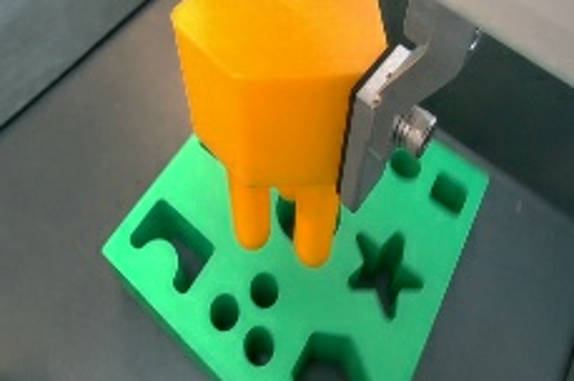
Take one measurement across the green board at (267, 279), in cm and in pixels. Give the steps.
Real size ≈ 23.9 cm
Edges: (122, 223), (425, 342)
Size in the image = √((425 - 122)² + (342 - 223)²) = 326 px
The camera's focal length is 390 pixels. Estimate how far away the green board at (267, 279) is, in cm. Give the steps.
Distance from the camera = focal length × real size / size in the image = 390 × 23.9 / 326 = 28.6 cm
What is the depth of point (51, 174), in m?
0.40
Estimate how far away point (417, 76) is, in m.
0.10
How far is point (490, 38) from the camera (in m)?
0.33
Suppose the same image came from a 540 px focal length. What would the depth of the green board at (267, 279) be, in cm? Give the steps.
Distance from the camera = focal length × real size / size in the image = 540 × 23.9 / 326 = 39.6 cm
